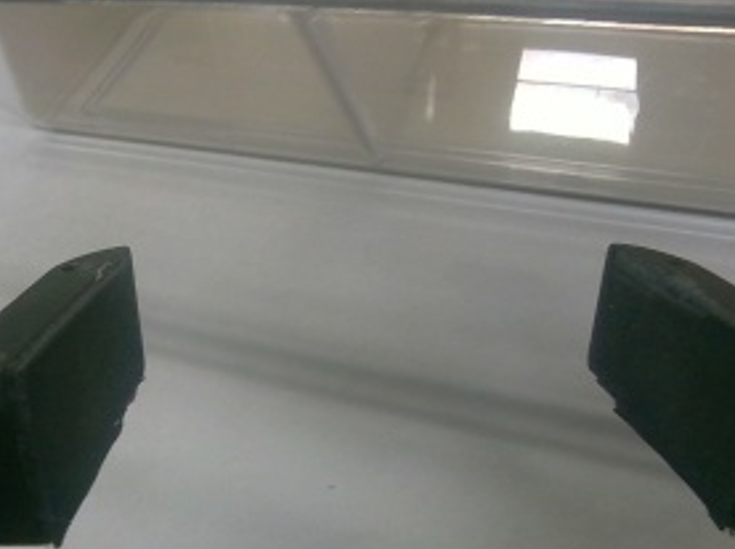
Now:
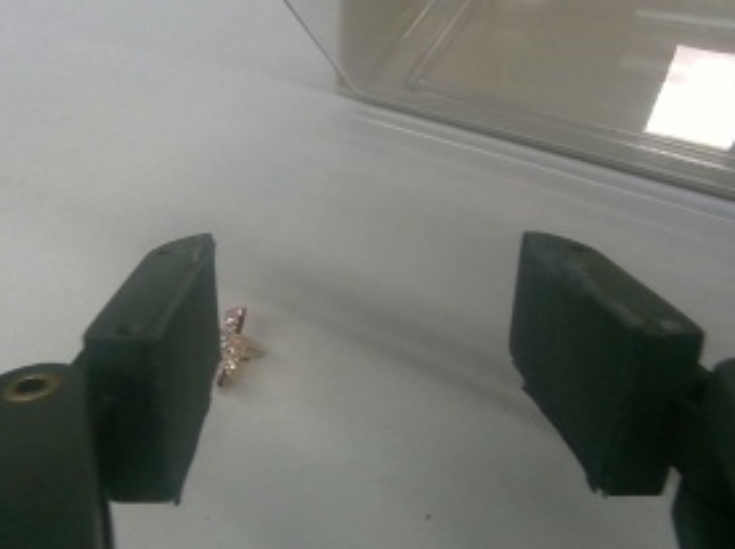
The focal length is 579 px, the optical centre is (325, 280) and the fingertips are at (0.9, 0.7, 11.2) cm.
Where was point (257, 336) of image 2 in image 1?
out of view
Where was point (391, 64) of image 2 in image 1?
[74, 97]
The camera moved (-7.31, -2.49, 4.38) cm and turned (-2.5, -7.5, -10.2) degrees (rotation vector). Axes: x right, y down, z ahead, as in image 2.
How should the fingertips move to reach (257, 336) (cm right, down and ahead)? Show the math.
Same point in image 1: out of view, so can't triangulate
Estimated depth ≈ 13.5 cm
Right of the camera = (x − centre x) × depth ÷ focal length = (257 − 325) × 13.5 ÷ 579 = -1.6 cm
Down from the camera = (y − centre y) × depth ÷ focal length = (336 − 280) × 13.5 ÷ 579 = 1.3 cm
From the fingertips = (right, down, depth) − fingertips = (-1.6, 1.3, 13.5) − (0.9, 0.7, 11.2) = (-2.5, 0.6, 2.3) cm
Between the fingers? no
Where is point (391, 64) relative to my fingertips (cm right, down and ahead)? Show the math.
Same point in image 1: (74, 97)
Lens distortion: small
With the camera's turn undone = (74, 97) rotated by (2.5, 7.5, 10.2) degrees = (193, 43)
Shift in x = 193 − 391 = -198 px
Pixels from centre = 193 − 325 = -132 px
Depth = (focal length × move right − pixels from centre × move ahead) ÷ shift = (579 × (-7.31) − (-132) × 4.38) ÷ (-198) = (-4232.49 − (-578.16)) ÷ (-198) = -3654.33 ÷ (-198) = 18.5 cm
Right of the camera = (x − centre x) × depth ÷ focal length = (391 − 325) × 18.5 ÷ 579 = 2.1 cm
Down from the camera = (y − centre y) × depth ÷ focal length = (64 − 280) × 18.5 ÷ 579 = -6.9 cm
From the fingertips = (right, down, depth) − fingertips = (2.1, -6.9, 18.5) − (0.9, 0.7, 11.2) = (1.2, -7.6, 7.3) cm
Between the fingers? no
